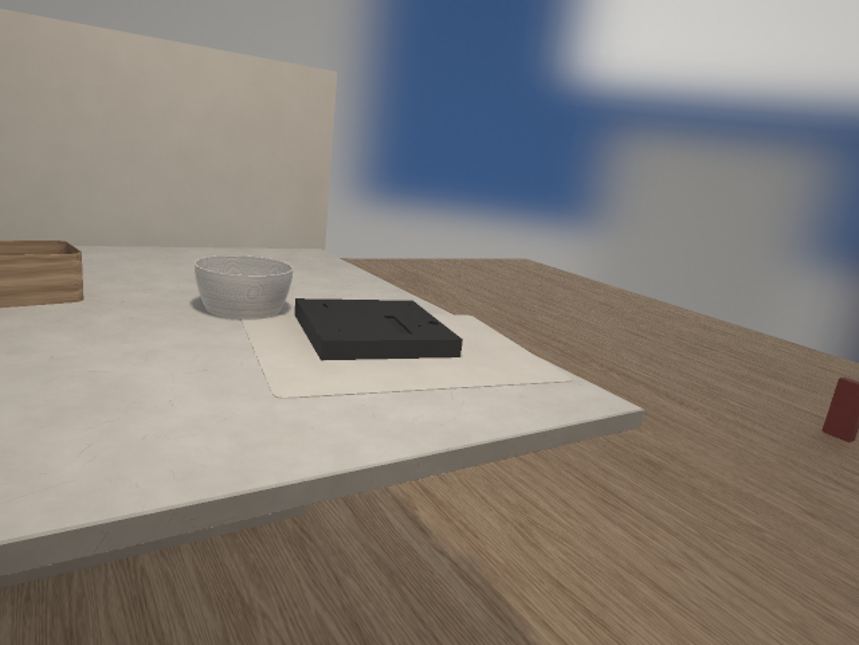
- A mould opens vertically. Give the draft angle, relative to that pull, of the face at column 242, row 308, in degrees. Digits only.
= 20
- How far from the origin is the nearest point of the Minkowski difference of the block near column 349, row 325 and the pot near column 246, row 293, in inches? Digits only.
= 0.6
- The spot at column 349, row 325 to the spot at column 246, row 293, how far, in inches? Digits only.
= 6.8
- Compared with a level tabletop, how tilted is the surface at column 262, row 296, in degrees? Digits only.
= 77
